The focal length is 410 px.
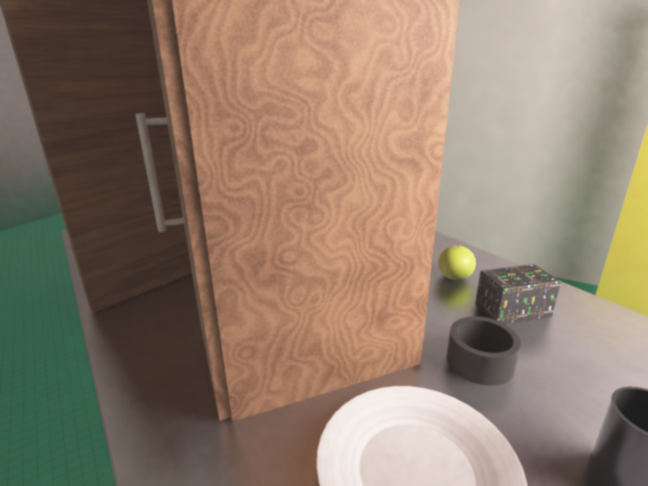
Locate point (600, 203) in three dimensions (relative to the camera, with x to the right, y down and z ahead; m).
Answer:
(1.569, -0.223, 2.302)

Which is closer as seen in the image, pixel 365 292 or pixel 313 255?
pixel 313 255

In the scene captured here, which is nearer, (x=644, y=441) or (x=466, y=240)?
(x=644, y=441)

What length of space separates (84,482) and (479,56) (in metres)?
2.698

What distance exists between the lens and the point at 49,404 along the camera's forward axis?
165.5cm

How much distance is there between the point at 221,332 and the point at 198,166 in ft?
0.609

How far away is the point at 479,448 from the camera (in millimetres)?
452

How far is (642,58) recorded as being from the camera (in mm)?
1992

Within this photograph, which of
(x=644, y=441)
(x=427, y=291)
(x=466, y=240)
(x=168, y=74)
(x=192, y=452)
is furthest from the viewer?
(x=466, y=240)

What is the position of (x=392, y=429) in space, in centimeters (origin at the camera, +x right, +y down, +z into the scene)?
(8.2, 22.3, 48.4)

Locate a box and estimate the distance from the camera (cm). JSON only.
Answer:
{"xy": [517, 293], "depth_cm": 65.7}

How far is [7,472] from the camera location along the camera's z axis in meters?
1.380

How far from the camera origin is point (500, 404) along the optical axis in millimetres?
522

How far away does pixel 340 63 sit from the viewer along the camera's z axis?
386 mm

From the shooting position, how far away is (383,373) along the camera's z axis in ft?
1.875

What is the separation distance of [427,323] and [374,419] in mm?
237

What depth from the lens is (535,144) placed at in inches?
92.57

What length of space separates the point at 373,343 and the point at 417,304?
79mm
